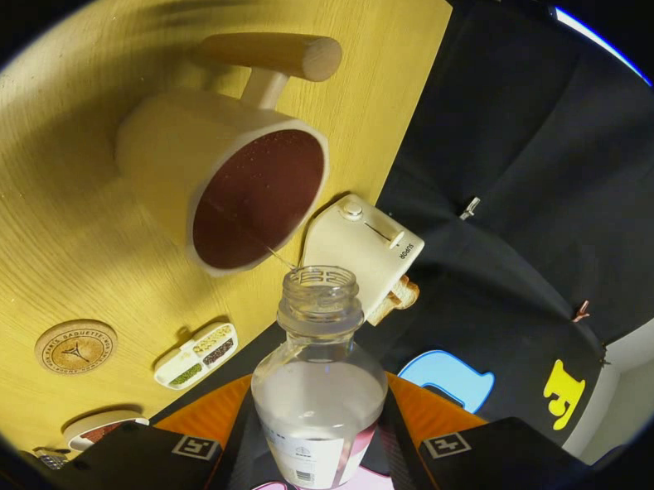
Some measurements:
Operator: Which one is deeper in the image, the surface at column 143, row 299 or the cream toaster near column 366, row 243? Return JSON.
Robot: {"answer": "cream toaster near column 366, row 243"}
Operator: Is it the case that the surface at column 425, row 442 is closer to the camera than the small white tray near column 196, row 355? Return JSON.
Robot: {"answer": true}
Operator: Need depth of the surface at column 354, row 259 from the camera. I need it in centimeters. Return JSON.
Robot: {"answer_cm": 38}
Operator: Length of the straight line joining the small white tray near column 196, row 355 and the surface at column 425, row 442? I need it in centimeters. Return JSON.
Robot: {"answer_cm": 35}
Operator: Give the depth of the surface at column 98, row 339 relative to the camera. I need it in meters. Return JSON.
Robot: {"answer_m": 0.17}
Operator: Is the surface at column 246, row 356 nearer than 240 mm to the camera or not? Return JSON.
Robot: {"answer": false}
